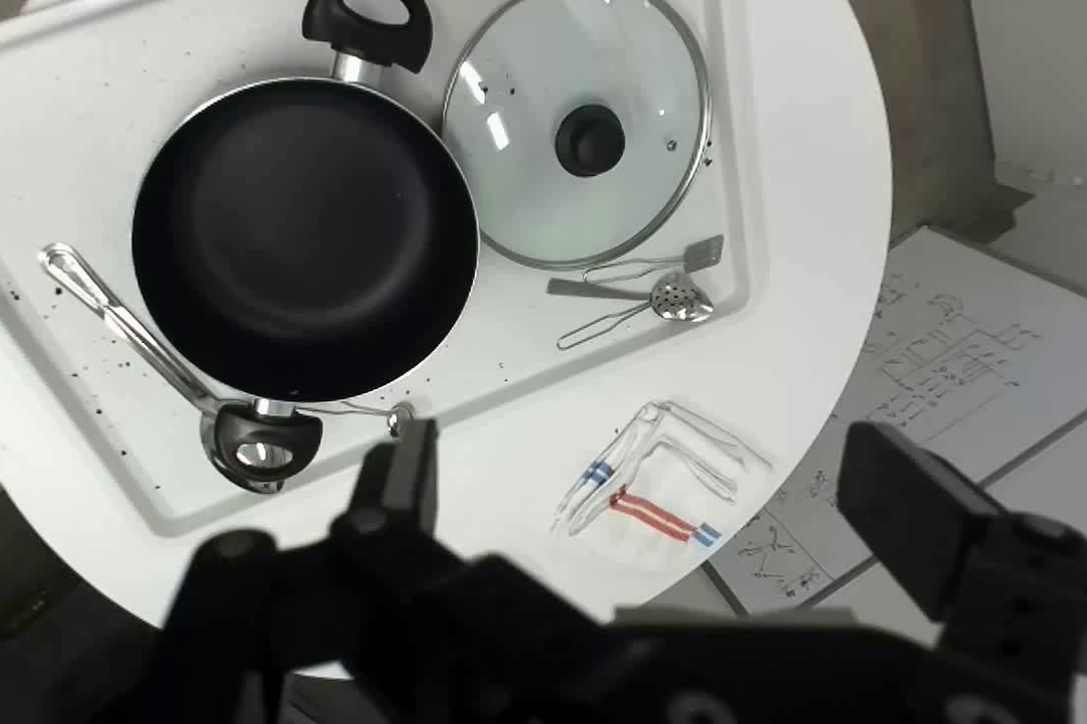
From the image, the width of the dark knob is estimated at 6.0 centimetres.
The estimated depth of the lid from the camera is 63.0 centimetres.
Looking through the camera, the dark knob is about 60.2 centimetres away.
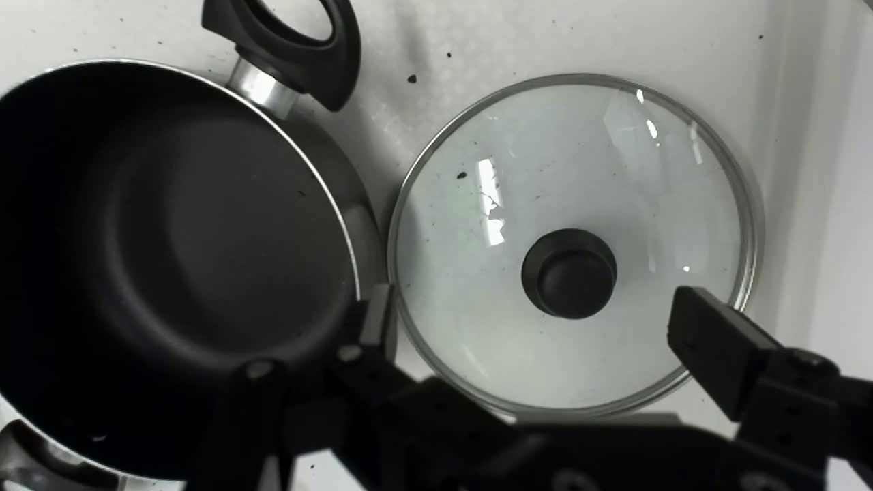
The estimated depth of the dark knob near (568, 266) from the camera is 31.0 centimetres.
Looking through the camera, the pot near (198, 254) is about 38.6 centimetres away.
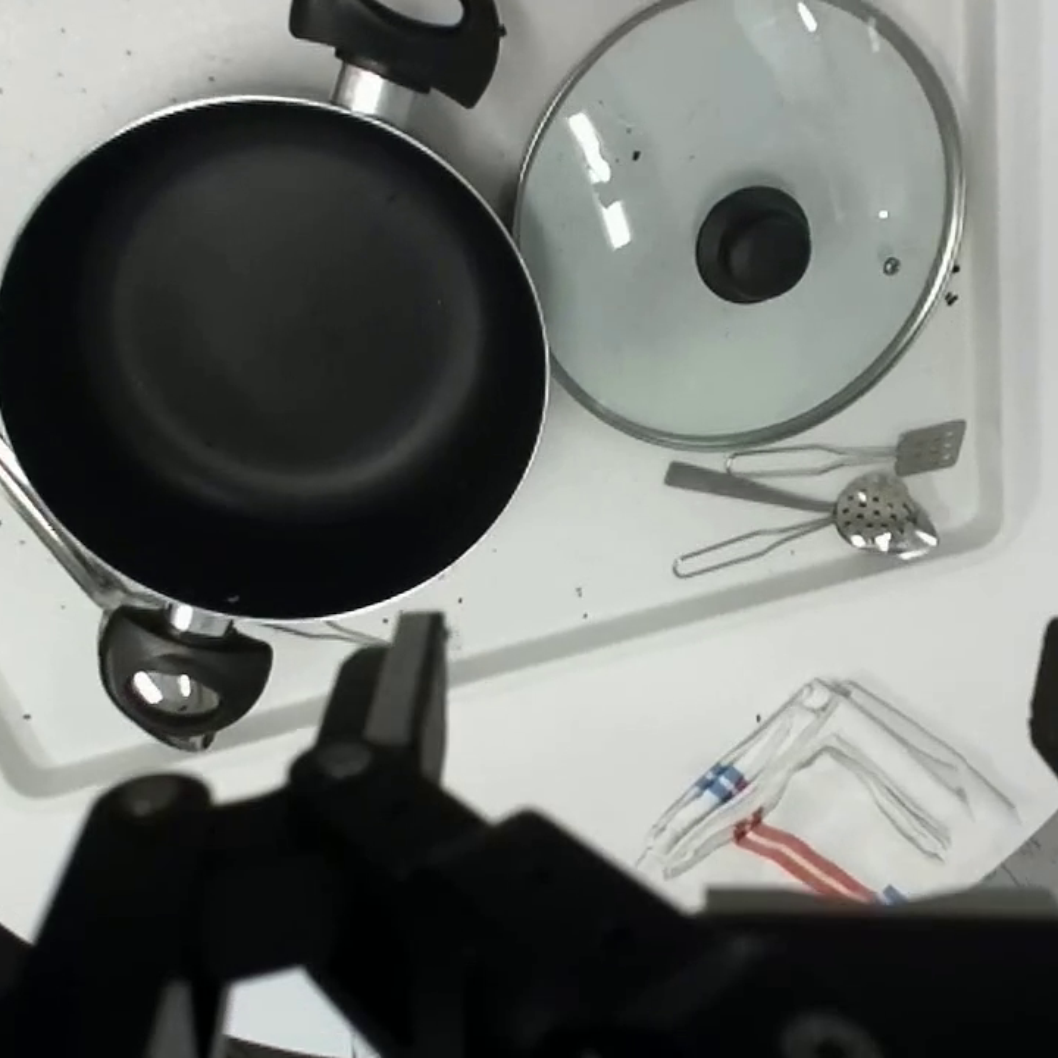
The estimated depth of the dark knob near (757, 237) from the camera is 53.8 centimetres.
